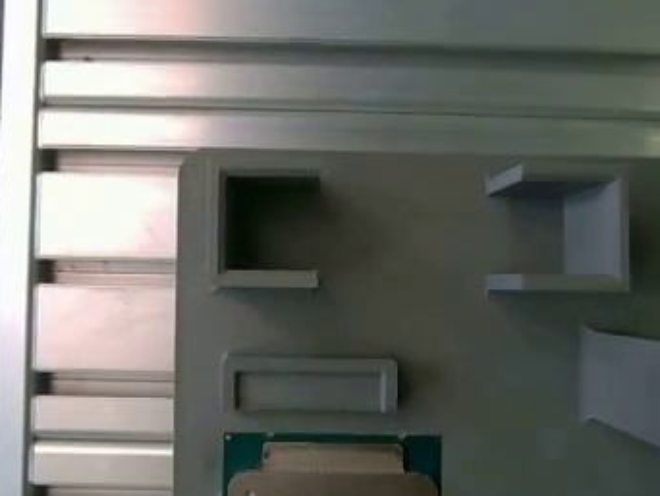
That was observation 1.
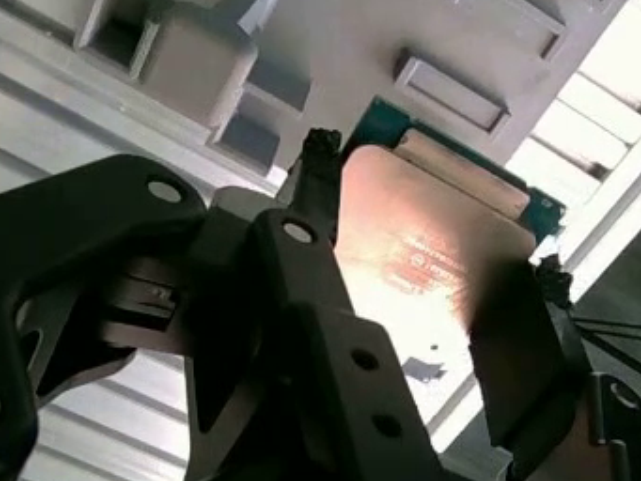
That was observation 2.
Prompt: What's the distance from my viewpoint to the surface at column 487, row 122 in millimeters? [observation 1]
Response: ~281 millimeters

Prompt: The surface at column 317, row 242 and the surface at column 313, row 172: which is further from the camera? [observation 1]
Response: The surface at column 317, row 242

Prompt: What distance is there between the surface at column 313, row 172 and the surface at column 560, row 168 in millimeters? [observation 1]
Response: ~74 millimeters

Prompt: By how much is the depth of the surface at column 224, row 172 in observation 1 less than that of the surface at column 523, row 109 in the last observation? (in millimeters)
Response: 144 millimeters

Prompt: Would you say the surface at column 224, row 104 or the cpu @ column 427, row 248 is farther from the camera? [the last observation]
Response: The surface at column 224, row 104

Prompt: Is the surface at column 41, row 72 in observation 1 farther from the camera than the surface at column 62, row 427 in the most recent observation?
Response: No

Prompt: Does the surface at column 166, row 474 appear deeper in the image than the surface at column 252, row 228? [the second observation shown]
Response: Yes

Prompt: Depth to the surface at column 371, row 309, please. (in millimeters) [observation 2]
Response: ~154 millimeters

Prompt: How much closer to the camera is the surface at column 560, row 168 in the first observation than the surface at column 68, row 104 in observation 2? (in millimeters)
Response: 166 millimeters

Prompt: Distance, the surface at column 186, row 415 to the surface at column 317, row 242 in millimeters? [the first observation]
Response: ~75 millimeters

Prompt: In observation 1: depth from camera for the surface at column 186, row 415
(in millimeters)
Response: ~261 millimeters

